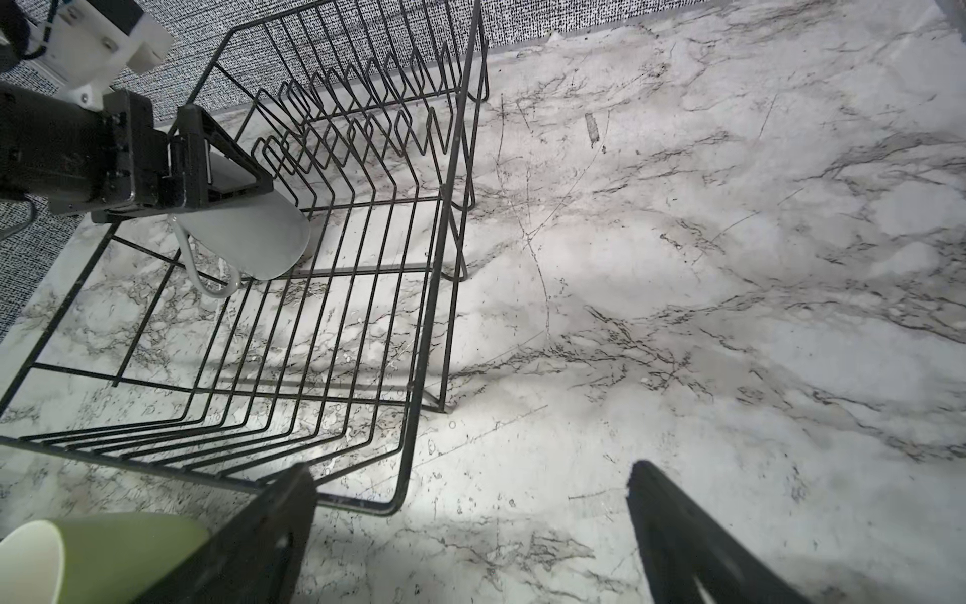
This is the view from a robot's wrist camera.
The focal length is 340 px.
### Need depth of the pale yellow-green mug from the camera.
211 millimeters

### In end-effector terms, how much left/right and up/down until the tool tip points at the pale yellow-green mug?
left: 234 millimeters, then down: 146 millimeters

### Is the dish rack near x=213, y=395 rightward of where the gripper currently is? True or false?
false

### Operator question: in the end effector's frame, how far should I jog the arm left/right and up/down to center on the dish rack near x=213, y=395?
left: 269 millimeters, then down: 157 millimeters

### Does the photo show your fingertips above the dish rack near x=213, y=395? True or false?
false

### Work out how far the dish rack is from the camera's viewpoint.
350 millimeters

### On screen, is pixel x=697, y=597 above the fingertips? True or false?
false

